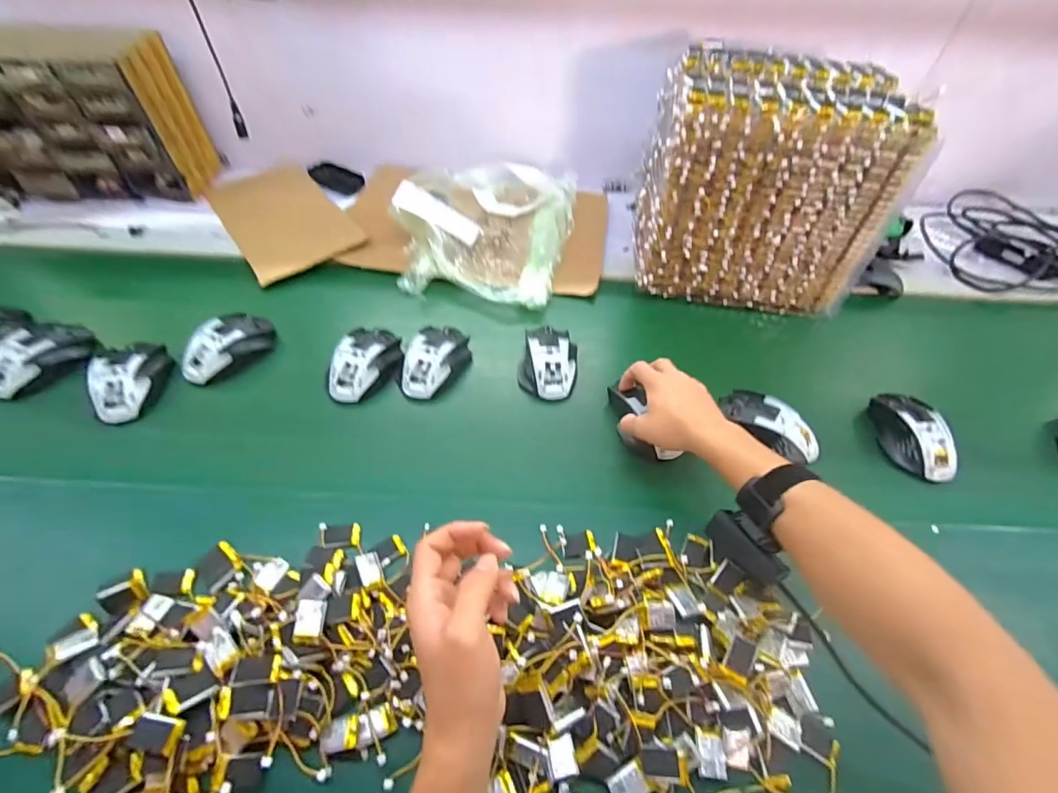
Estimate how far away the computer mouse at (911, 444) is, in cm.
55.9
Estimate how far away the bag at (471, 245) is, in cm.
78.3
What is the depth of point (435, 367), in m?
0.586
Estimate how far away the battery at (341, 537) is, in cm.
46.3
